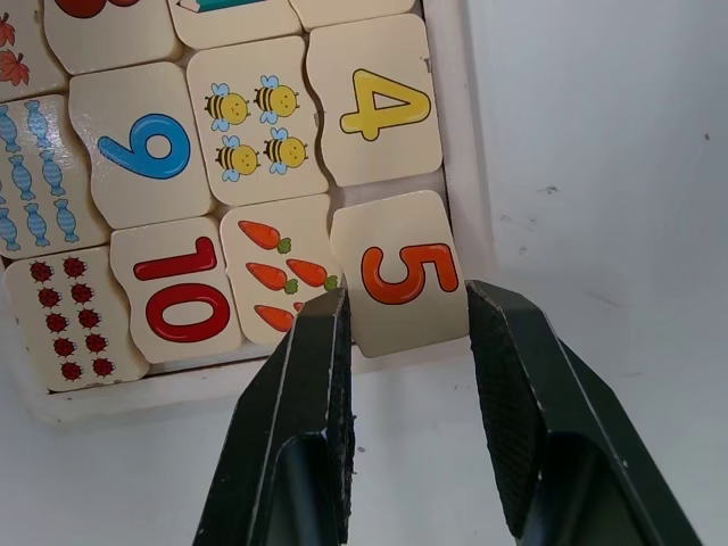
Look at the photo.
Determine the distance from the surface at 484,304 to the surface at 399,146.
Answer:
4.3 centimeters
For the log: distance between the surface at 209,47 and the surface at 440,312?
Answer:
8.0 centimeters
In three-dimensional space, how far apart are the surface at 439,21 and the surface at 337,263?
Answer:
6.1 centimeters
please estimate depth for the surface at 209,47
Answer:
10.1 centimeters
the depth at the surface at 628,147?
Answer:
11.0 centimeters
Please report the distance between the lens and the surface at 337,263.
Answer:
11.2 centimeters
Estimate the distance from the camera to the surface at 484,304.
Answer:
9.0 centimeters
